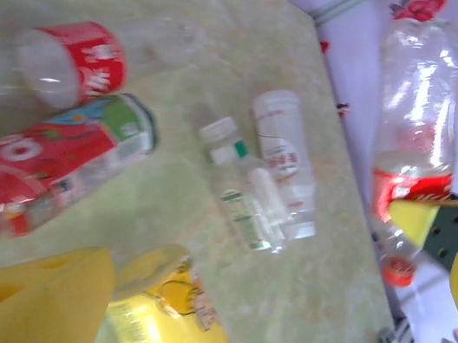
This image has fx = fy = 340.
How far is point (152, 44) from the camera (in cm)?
32.6
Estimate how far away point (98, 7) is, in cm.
34.5
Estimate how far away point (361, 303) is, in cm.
59.4
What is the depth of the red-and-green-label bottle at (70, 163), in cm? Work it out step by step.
Actual size ≈ 5.6 cm
Edges: (44, 121), (88, 193)
Size in the image = √((88 − 44)² + (193 − 121)²) = 84 px
Distance from the camera = focal length × actual size ÷ size in the image = 340 × 5.6 ÷ 84 = 22.7 cm
